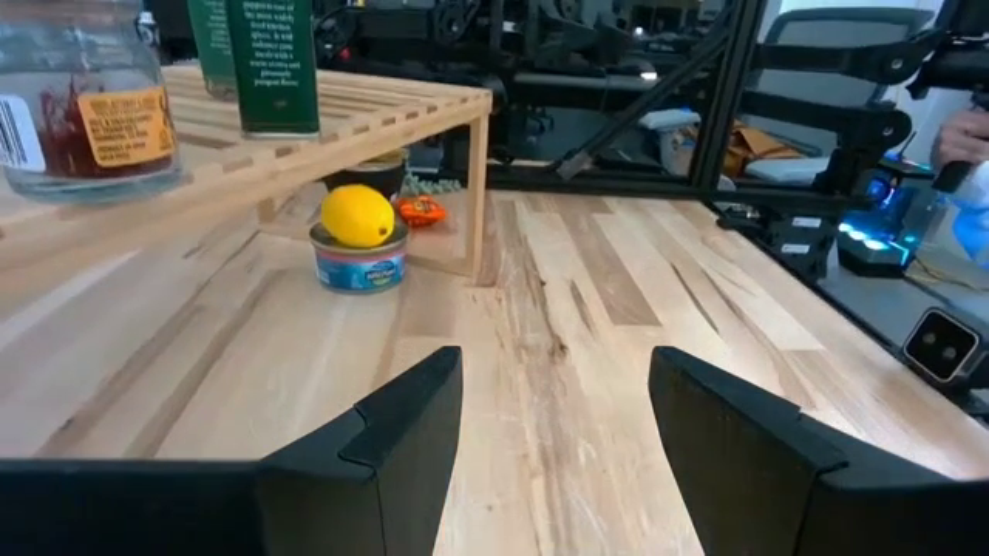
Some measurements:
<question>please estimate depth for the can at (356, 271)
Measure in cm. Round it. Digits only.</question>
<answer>42</answer>
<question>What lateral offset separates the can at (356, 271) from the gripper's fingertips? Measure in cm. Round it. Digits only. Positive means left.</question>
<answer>13</answer>
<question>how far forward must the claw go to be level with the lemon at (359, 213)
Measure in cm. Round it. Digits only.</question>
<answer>30</answer>
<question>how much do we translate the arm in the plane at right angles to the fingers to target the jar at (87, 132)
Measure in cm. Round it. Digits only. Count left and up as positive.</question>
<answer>(12, 5)</answer>
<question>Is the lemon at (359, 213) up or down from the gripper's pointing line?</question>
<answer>down</answer>
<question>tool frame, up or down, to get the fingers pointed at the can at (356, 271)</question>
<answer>down</answer>
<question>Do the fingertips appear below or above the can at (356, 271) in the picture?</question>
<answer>below</answer>
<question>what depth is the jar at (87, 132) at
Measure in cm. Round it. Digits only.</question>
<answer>13</answer>
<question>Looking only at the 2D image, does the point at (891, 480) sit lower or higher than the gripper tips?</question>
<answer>lower</answer>
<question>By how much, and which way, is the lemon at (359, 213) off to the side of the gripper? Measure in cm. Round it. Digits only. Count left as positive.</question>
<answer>12</answer>
